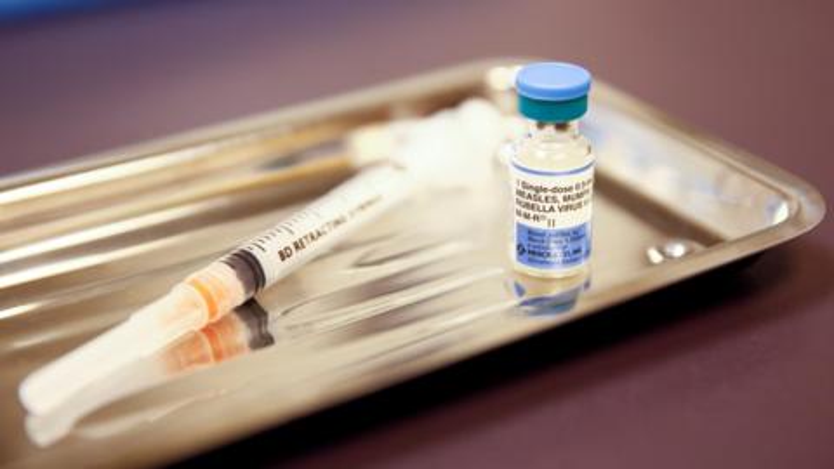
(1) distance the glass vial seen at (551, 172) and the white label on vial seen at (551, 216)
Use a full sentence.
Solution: The distance from the glass vial seen at (551, 172) to the white label on vial seen at (551, 216) is 9 millimetres.
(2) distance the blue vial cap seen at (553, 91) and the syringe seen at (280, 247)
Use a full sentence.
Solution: The distance from the blue vial cap seen at (553, 91) to the syringe seen at (280, 247) is 68 millimetres.
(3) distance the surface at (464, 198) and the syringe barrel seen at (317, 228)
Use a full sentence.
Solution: The distance from the surface at (464, 198) to the syringe barrel seen at (317, 228) is 43 millimetres.
